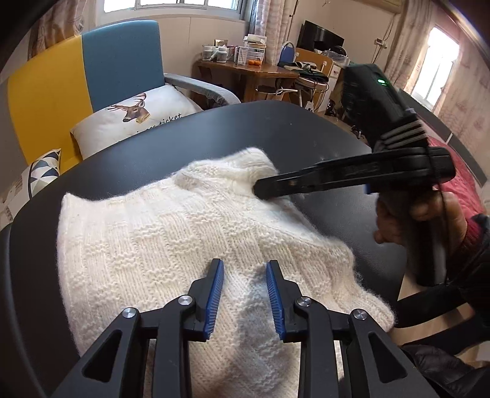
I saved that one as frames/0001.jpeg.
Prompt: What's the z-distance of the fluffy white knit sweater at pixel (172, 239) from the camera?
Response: ~13.1 cm

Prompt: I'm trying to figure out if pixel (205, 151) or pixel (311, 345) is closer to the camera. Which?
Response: Pixel (311, 345)

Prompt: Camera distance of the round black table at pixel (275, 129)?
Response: ~39.5 cm

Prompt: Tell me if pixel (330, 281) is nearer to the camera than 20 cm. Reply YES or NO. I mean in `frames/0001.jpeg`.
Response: YES

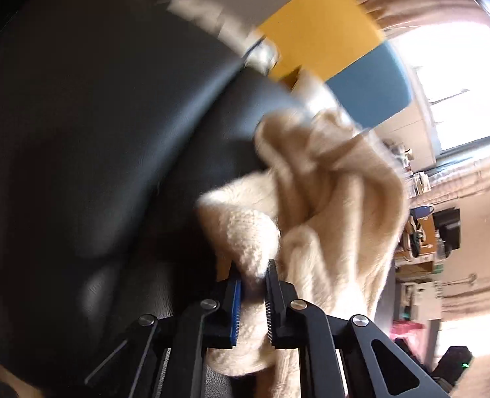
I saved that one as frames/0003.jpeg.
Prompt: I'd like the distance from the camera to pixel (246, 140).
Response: ~23.8 cm

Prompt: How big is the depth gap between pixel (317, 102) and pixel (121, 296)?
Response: ~55.4 cm

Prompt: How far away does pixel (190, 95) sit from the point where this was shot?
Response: ~19.5 cm

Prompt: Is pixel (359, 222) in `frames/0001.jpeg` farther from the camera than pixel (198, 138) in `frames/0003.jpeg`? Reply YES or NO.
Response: YES

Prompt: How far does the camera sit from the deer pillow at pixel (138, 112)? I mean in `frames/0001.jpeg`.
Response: ~52.1 cm

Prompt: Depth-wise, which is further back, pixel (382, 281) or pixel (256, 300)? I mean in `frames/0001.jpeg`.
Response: Pixel (382, 281)

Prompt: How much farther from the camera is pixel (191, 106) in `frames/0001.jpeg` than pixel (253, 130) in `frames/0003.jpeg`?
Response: 38.1 cm

